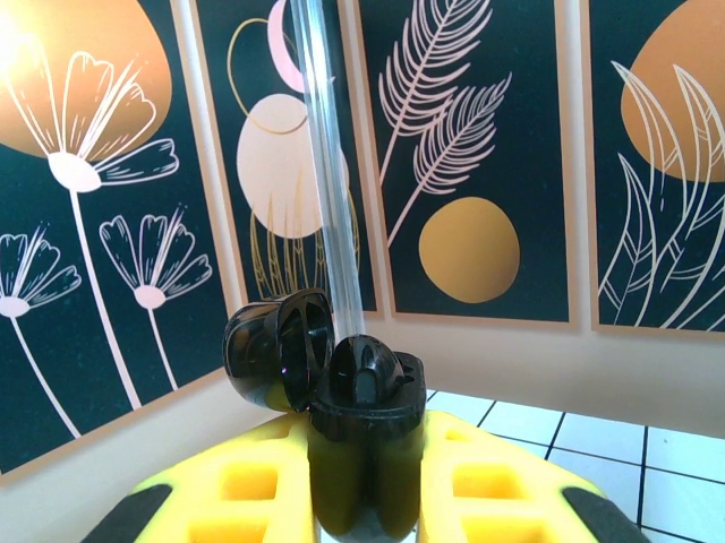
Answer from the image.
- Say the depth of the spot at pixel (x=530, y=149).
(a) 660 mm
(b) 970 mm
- (a) 660 mm
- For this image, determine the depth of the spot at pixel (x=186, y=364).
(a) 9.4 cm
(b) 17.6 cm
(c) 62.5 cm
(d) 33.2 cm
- (c) 62.5 cm
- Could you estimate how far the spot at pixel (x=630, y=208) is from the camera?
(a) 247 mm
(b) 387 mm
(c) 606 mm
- (c) 606 mm
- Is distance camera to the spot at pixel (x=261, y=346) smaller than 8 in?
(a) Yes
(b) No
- (a) Yes
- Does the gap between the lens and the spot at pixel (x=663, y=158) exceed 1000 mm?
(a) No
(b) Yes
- (a) No
